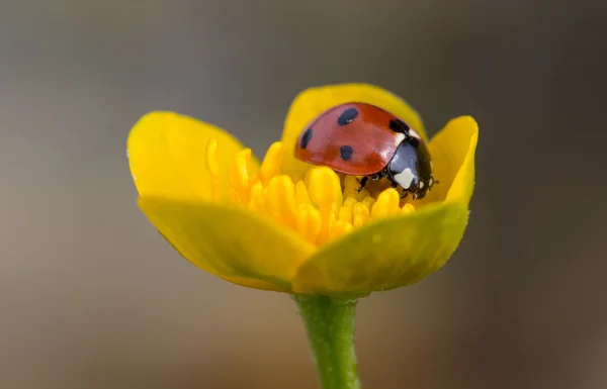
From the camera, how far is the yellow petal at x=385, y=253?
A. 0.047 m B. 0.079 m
A
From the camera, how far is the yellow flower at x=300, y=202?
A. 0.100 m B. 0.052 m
B
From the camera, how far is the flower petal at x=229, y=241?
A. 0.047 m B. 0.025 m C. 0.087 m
A
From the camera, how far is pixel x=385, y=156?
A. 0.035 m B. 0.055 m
B
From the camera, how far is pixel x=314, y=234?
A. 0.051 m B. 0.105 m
A
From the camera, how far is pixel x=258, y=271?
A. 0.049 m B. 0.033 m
A
